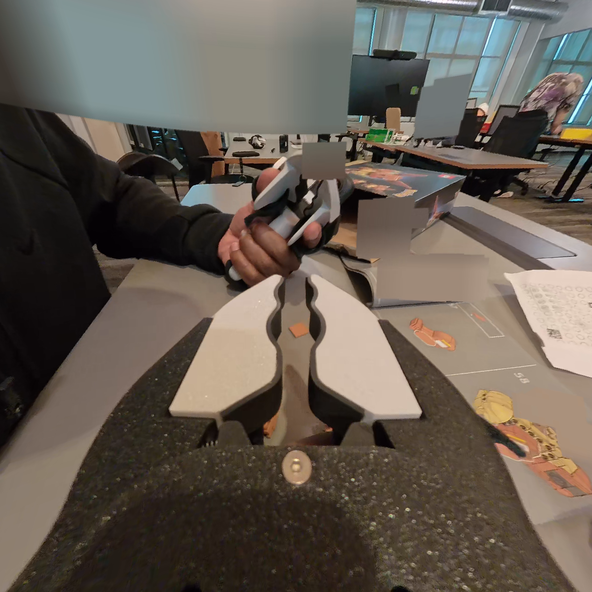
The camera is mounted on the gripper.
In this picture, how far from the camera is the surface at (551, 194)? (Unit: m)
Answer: 3.879 m
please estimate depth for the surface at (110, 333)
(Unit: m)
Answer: 0.253 m
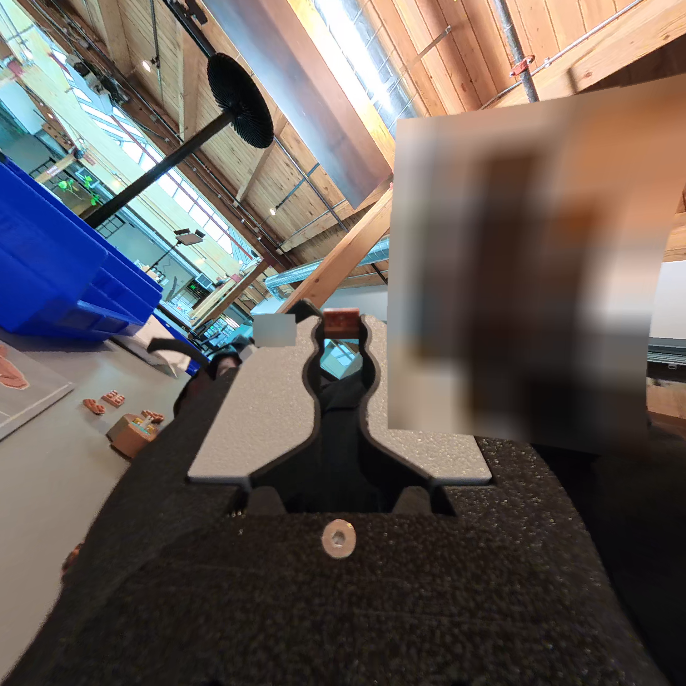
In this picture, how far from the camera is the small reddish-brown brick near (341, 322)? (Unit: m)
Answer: 0.129 m
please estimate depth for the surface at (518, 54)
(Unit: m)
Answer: 1.424 m
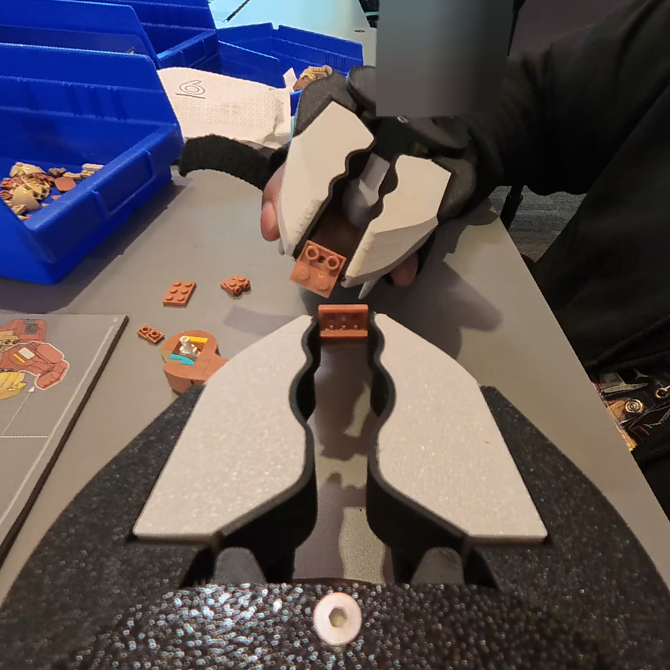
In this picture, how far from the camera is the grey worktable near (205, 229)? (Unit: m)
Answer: 0.353 m
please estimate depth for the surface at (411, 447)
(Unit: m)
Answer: 0.076 m
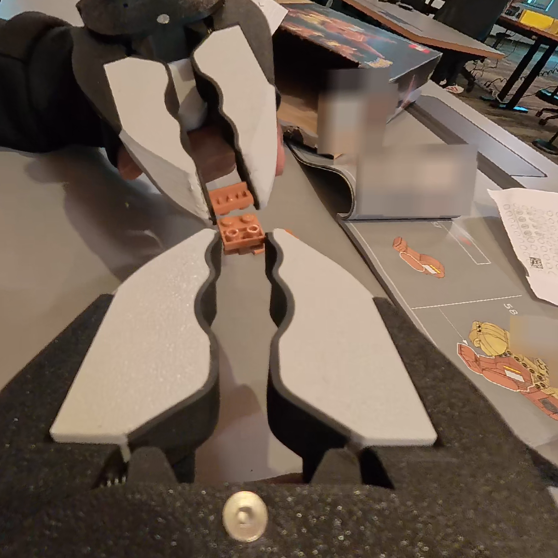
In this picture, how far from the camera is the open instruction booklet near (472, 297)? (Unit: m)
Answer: 0.298 m
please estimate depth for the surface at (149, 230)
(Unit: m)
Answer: 0.248 m
